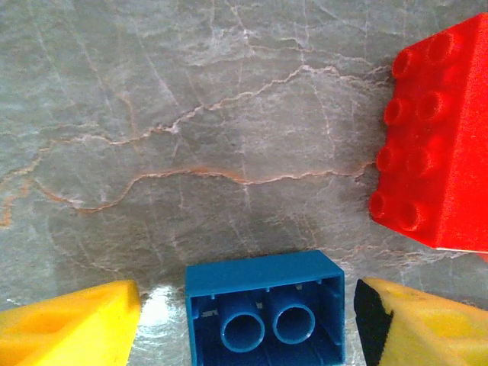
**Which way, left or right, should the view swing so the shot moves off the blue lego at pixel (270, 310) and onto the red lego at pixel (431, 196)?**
right

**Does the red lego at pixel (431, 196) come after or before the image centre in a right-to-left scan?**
before

